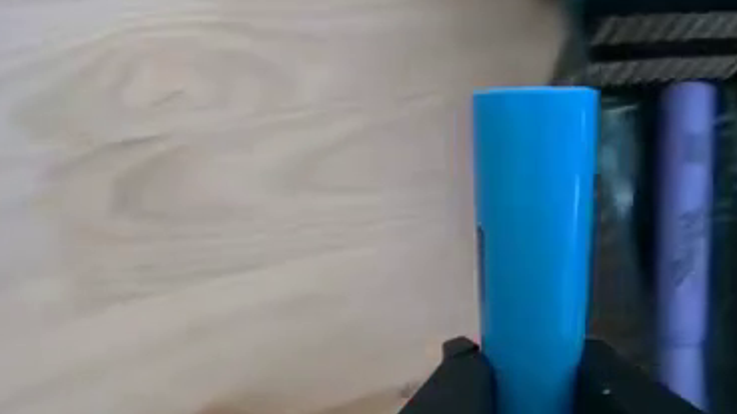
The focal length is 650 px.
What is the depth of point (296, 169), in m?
0.202
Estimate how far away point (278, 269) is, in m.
0.196
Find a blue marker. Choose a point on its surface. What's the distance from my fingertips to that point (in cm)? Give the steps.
Where the fingertips would meet: at (523, 366), depth ≈ 11.0 cm
Blue marker: at (536, 247), depth ≈ 8.8 cm
Forward = object depth − fingertip depth = 8.8 − 11.0 = -2.2 cm
Right of the fingertips ≈ 0.0 cm
Down from the fingertips ≈ -2.0 cm
Distance = √(forward² + right² + down²) = √((-2.2)² + 0.0² + (-2.0)²) = 3.0 cm
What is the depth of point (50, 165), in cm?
18.3
